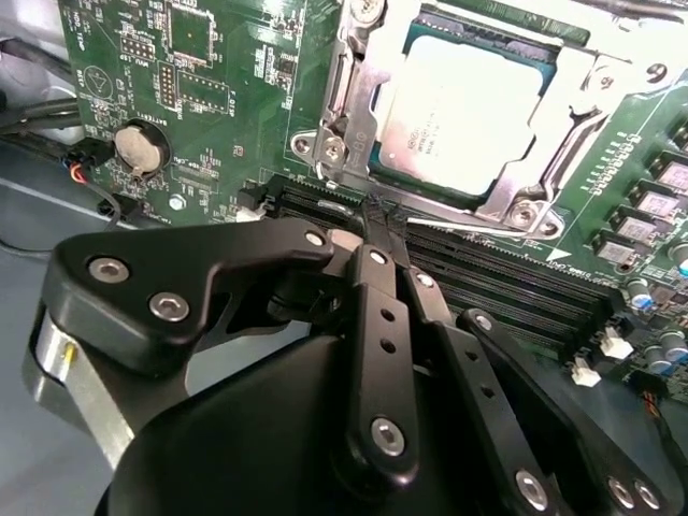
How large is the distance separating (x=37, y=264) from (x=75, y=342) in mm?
131

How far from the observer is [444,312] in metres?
0.115

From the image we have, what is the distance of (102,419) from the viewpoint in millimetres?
65

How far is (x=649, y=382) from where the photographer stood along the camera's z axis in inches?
7.16

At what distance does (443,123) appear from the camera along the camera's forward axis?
13.2cm

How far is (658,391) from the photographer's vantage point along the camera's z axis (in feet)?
0.595

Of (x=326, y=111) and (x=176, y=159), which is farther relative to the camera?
(x=176, y=159)

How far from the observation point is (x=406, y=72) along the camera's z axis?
0.412 feet

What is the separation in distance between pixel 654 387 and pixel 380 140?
0.525 ft

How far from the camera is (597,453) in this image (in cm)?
8.3

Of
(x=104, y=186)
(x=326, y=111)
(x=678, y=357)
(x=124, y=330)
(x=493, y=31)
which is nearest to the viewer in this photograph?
(x=124, y=330)

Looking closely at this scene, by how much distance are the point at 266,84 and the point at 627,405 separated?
0.647ft

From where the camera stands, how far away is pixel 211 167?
0.175 m

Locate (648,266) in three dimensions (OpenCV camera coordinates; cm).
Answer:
(11.0, 0.4, 15.2)

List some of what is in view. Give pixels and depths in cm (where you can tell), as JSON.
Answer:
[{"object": "thin wire locking lever", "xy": [484, 228]}, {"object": "cpu cover", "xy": [346, 102], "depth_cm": 13.8}]

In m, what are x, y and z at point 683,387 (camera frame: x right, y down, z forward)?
(0.148, 0.057, 0.183)

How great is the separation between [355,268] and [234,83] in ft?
0.283

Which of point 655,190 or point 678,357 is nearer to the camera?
point 655,190
